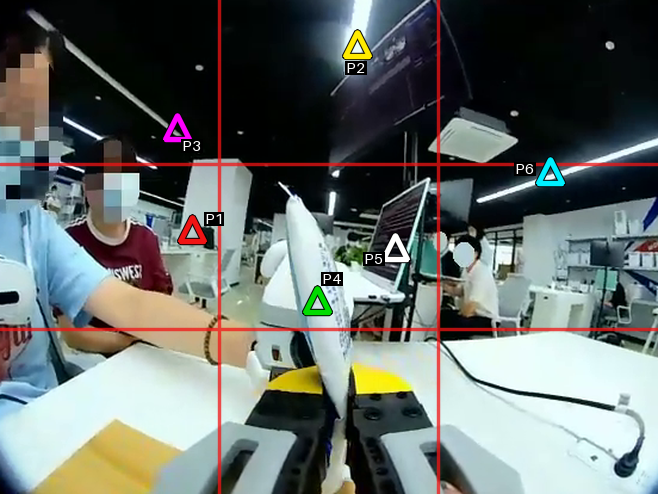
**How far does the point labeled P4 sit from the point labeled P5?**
approximately 0.469 m

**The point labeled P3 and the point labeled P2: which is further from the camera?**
the point labeled P3

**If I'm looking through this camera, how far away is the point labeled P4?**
approximately 0.077 m

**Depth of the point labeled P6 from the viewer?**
approximately 2.761 m

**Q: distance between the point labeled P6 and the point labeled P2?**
approximately 3.632 m

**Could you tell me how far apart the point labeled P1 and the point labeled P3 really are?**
approximately 1.827 m

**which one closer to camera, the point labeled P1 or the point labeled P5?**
the point labeled P5

